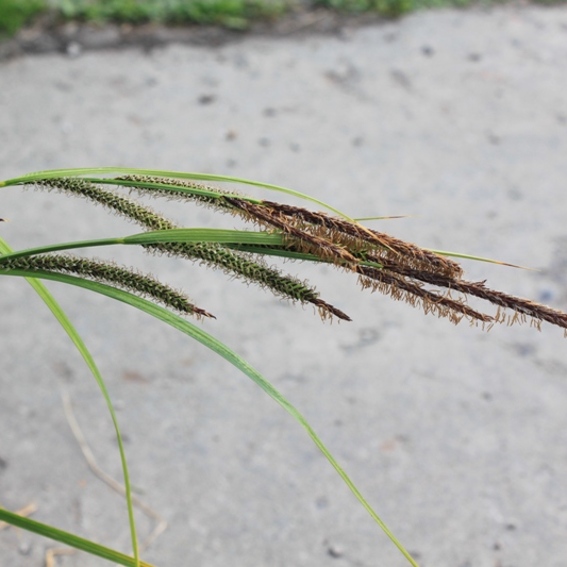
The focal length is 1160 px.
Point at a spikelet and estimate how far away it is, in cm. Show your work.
Pixel: (198, 248)
Edges: (43, 180), (349, 318)
Size in the image = sqrt((349 - 43)^2 + (318 - 180)^2) = 336 px
Real size ≈ 8.1 cm
Distance from the camera = focal length * real size / size in the image = 1160 * 8.1 / 336 = 28.0 cm
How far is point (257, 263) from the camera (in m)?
0.280
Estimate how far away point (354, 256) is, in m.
0.274
